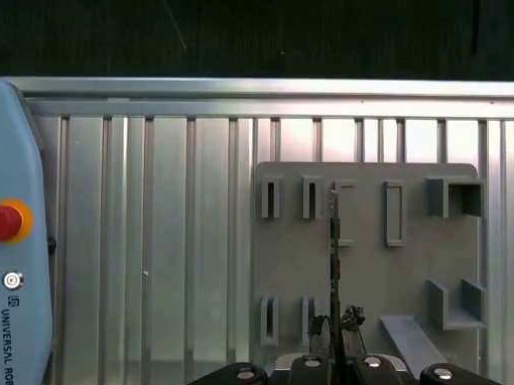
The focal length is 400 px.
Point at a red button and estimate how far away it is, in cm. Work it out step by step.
Location: (3, 219)
Opposite edges: (5, 206), (5, 240)
Apparent size = 240 - 206 = 34 px
True size ≈ 2.7 cm
Distance from the camera = focal length × true size / apparent size = 400 × 2.7 / 34 = 31.8 cm
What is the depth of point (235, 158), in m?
0.375
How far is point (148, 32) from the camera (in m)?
1.200
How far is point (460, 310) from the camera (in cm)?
35.4
